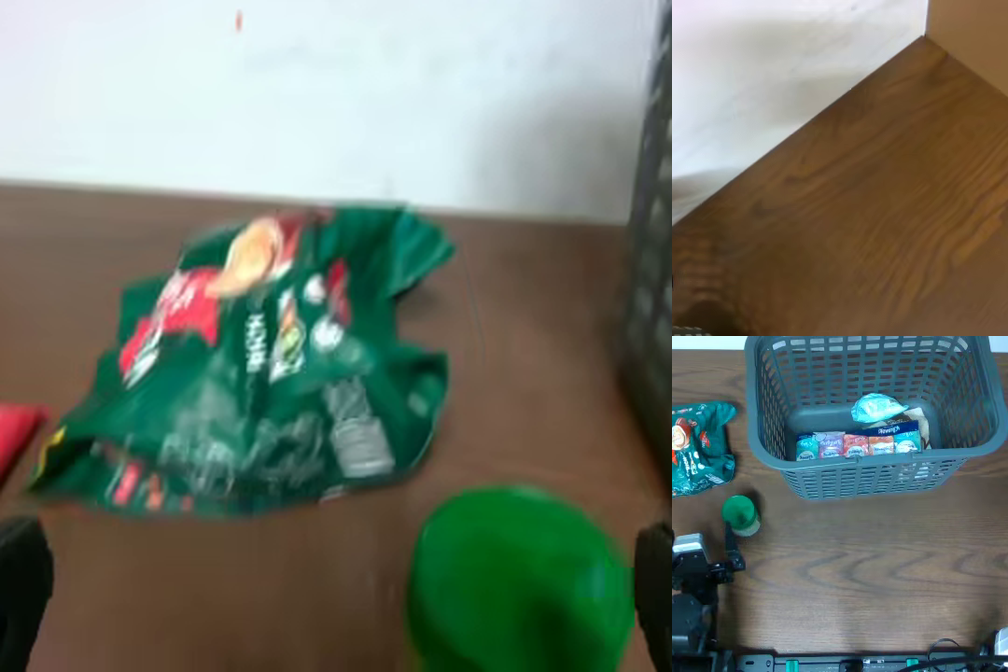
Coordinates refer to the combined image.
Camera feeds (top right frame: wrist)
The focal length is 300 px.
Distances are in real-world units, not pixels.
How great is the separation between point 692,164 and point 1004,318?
0.498 metres

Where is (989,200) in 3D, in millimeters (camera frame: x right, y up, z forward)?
(230, -50, 459)

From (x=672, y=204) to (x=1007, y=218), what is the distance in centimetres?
53.1

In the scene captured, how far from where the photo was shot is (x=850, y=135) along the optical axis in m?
0.545

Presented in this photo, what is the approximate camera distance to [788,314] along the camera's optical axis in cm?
45.1

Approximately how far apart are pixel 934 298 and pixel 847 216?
0.569 ft

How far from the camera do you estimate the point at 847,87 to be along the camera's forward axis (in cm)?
57.0

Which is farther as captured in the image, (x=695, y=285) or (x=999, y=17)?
(x=695, y=285)

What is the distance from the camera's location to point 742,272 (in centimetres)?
48.9

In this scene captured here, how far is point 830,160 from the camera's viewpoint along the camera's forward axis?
0.534m

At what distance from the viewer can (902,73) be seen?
57.5 cm

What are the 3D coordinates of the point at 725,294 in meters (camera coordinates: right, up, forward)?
(-0.180, -0.199, 0.480)

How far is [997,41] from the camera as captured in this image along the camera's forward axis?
0.464m

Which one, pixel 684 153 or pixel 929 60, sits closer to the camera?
pixel 684 153

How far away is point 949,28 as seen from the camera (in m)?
0.531

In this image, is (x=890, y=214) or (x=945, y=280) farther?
(x=890, y=214)

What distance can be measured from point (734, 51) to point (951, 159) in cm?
36.0
